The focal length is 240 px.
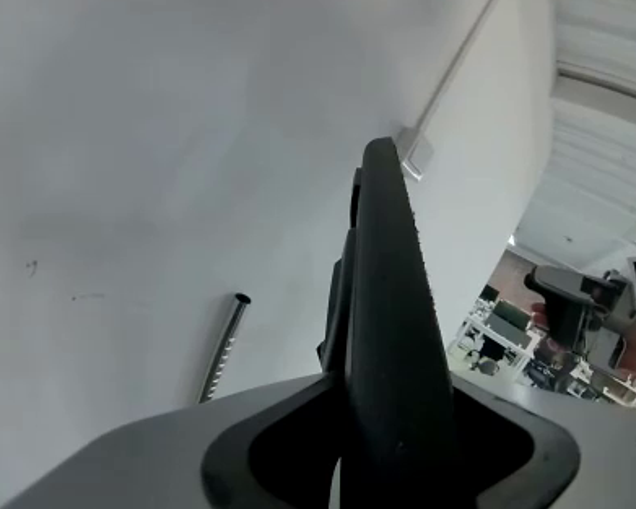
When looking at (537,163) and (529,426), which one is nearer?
(529,426)

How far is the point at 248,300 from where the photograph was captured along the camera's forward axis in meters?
0.43

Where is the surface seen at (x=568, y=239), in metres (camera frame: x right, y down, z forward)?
(3.832, -0.221, 2.537)

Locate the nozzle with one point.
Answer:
(386, 304)

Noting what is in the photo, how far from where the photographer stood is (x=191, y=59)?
23.0 centimetres

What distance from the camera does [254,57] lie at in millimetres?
263

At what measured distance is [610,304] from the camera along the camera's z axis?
0.487 feet

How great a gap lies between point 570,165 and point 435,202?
7.156ft

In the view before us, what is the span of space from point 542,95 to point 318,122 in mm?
1416

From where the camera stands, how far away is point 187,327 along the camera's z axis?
39.6 cm

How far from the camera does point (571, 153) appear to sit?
4.220 ft

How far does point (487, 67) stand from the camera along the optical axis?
0.49 metres

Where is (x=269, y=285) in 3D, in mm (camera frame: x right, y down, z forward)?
(-89, 56, 456)

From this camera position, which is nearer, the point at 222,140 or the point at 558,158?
the point at 222,140

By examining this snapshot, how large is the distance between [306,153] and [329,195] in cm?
9.3

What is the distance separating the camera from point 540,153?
1237 millimetres

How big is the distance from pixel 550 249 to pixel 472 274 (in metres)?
3.84

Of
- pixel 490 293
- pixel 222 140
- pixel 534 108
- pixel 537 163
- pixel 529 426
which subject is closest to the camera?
pixel 529 426
